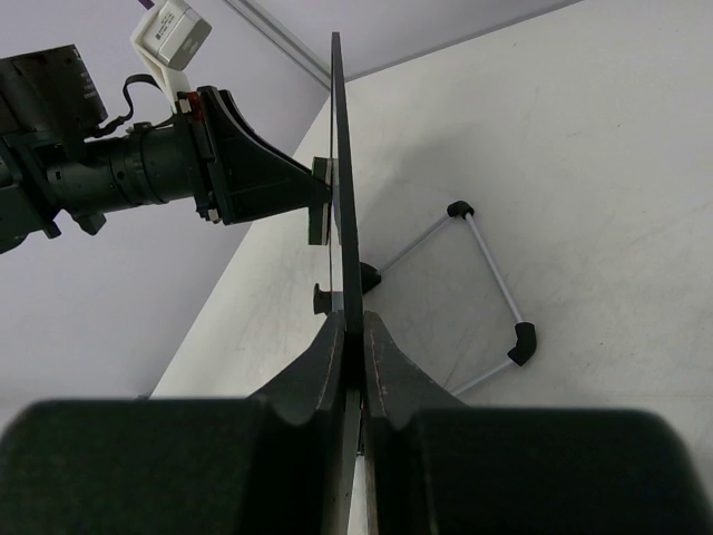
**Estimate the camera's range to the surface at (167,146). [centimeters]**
32.0

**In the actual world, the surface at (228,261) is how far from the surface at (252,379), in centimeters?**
39.2

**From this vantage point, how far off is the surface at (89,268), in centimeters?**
73.9

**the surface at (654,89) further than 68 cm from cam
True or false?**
false

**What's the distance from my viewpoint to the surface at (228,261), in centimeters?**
84.6

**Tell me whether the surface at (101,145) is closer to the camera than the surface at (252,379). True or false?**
true

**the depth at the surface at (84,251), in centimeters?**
72.8

